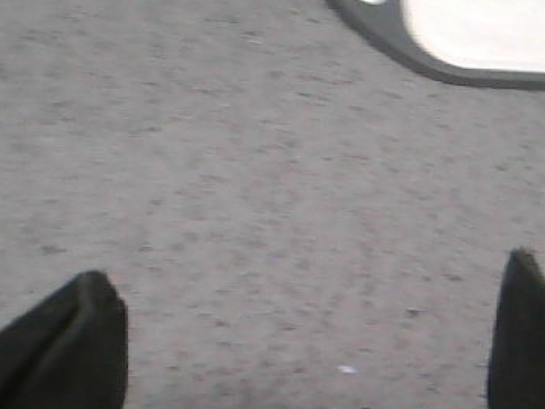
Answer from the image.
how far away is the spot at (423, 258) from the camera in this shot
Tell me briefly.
Roughly 0.304 meters from the viewpoint.

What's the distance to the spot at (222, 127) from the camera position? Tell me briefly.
Approximately 0.317 meters.

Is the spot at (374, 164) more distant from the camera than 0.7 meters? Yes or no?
no

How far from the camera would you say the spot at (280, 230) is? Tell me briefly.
Looks like 0.300 meters.

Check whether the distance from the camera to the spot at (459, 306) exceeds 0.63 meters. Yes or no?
no

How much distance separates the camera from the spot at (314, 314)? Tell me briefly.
0.286 meters.

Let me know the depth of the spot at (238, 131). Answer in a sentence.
The depth is 0.318 meters.

